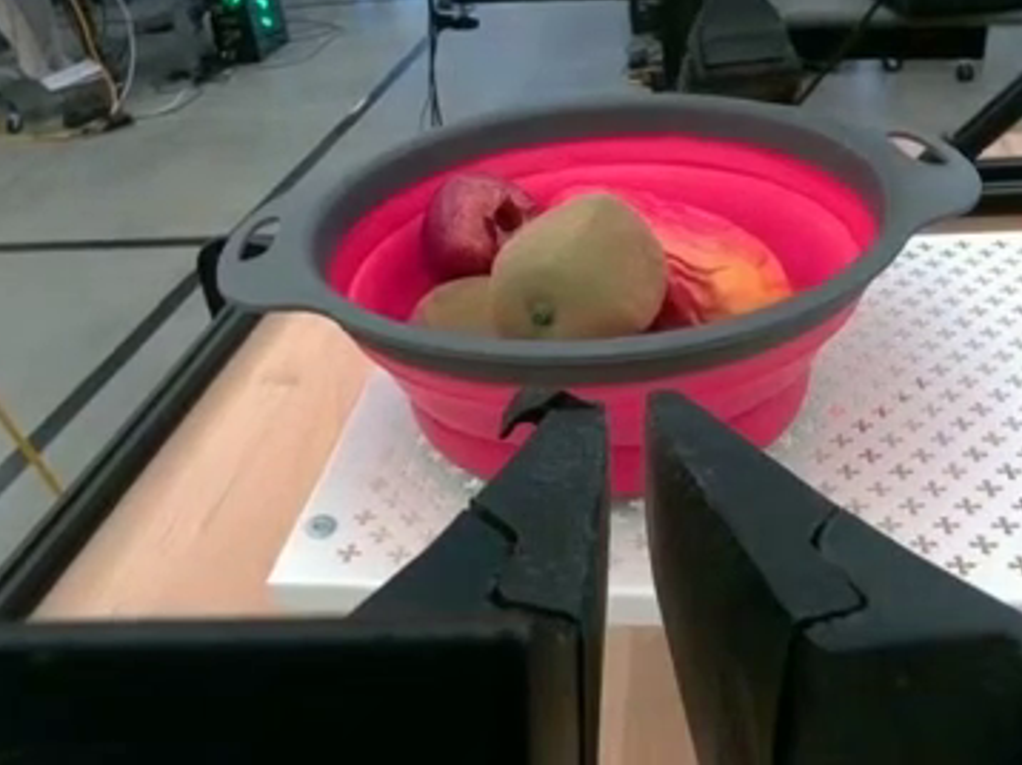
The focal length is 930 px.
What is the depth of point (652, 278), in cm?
26.3
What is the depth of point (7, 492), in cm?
188.5
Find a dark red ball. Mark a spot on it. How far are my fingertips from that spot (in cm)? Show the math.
Where the fingertips would meet: pixel (619, 423), depth ~ 11.0 cm
Dark red ball: pixel (472, 224), depth ~ 32.2 cm
Ahead = object depth - fingertip depth = 32.2 - 11.0 = 21.2 cm
Right of the fingertips ~ -3.1 cm
Down from the fingertips ~ -3.2 cm
Straight-line distance = sqrt(ahead**2 + right**2 + down**2) = sqrt(21.2**2 + (-3.1)**2 + (-3.2)**2) = 21.7 cm
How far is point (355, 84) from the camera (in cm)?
425.8
